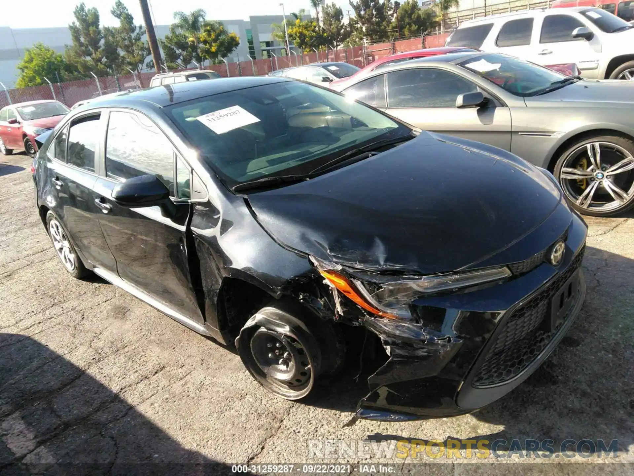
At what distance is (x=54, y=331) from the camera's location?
383 centimetres

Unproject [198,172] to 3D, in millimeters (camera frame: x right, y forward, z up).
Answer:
(-660, 2607, 365)

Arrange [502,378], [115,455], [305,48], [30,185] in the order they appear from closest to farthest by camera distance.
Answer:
[502,378]
[115,455]
[30,185]
[305,48]

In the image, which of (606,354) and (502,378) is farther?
(606,354)

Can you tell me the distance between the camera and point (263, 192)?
8.20ft

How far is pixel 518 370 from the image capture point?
2066 millimetres

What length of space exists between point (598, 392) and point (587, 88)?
335cm

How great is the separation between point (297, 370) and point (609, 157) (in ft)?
10.9

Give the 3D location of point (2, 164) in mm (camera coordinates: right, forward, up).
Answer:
(-8437, 12562, 1978)

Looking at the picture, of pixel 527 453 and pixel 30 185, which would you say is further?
pixel 30 185

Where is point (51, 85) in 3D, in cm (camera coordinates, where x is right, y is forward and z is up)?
(-1393, 2455, 796)

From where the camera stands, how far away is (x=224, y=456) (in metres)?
2.35

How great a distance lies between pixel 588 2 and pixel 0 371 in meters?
24.5

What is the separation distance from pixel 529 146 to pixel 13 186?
31.6 ft

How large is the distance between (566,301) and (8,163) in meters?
14.1

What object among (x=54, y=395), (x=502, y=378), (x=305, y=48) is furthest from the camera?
(x=305, y=48)

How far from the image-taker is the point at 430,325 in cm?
190

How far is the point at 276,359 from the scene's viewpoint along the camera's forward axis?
2.57 metres

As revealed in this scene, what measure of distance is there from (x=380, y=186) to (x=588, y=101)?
2.83 m

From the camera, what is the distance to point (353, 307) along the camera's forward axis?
203 cm

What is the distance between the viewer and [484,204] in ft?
7.49

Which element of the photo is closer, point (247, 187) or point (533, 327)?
point (533, 327)

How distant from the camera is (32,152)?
1275cm
